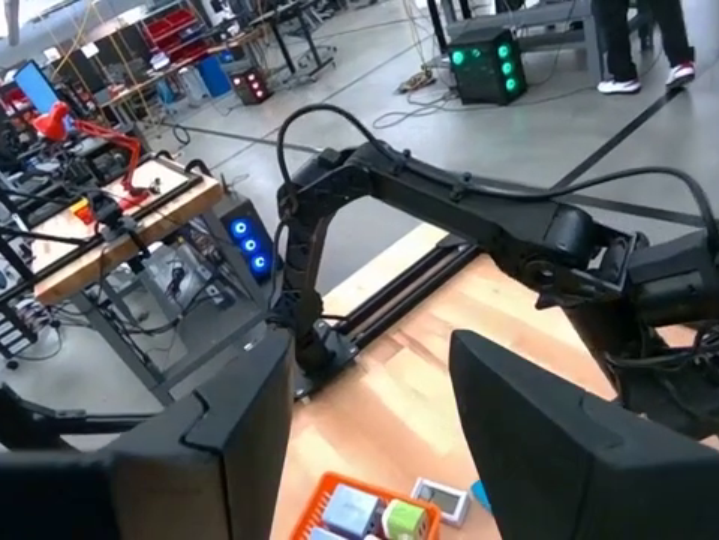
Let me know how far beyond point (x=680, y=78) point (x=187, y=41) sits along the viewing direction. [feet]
Approximately 9.0 feet

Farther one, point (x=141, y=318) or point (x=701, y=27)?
Point (x=701, y=27)

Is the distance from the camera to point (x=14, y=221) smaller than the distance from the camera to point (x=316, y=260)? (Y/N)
N

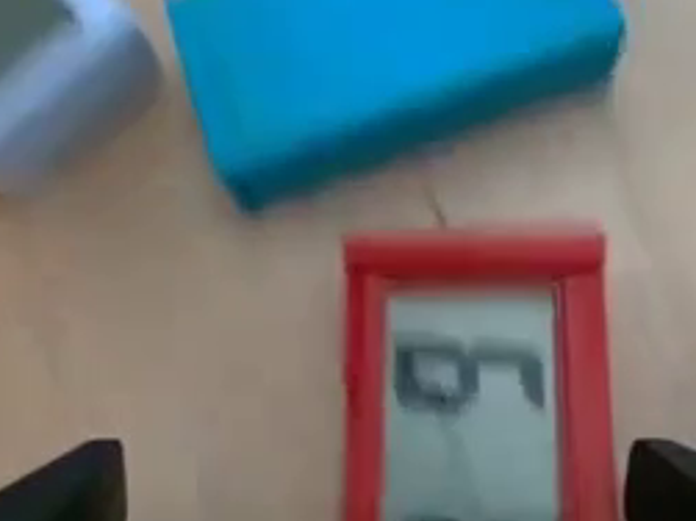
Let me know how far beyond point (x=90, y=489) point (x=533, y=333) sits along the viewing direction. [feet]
Approximately 0.1 feet

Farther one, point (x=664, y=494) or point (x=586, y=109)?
Point (x=586, y=109)

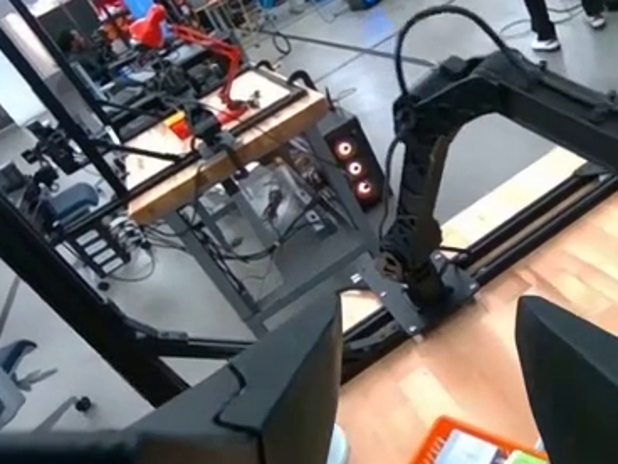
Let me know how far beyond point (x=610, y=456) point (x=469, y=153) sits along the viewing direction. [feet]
Approximately 9.3 feet

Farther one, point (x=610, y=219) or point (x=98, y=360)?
Point (x=98, y=360)

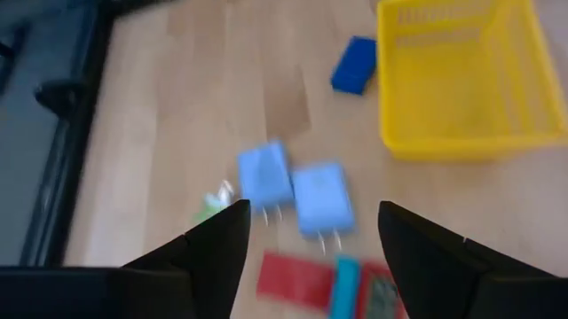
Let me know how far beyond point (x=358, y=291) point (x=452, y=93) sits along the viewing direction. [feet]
Approximately 0.2 feet

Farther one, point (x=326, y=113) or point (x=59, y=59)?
Point (x=59, y=59)

